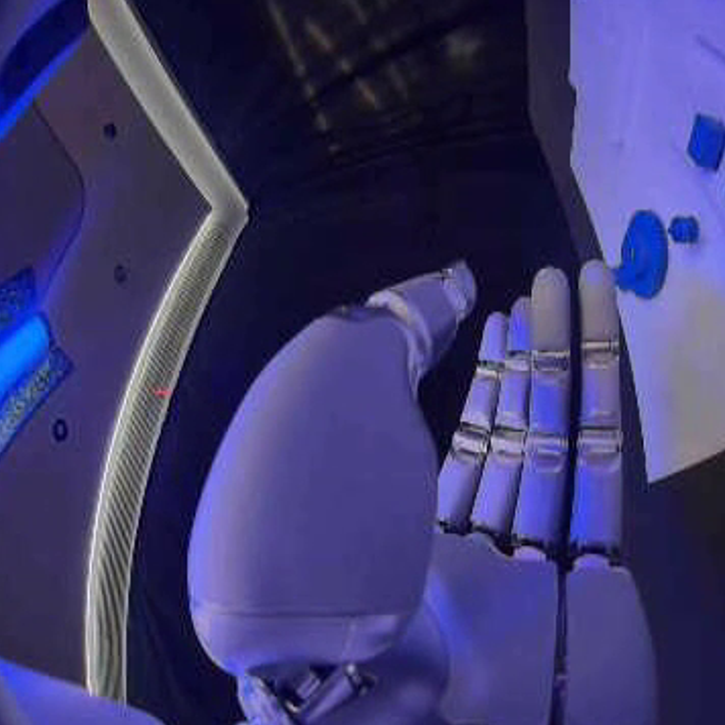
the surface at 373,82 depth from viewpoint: 98.1 centimetres
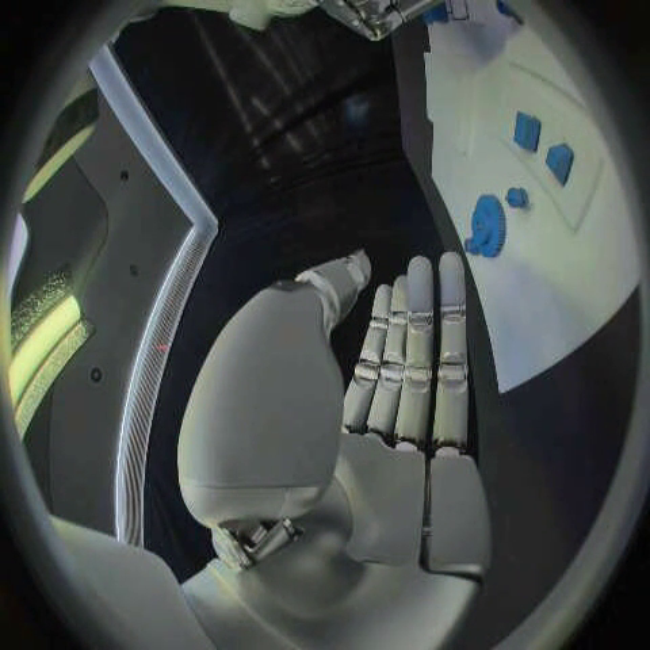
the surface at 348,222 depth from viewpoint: 86.8 centimetres
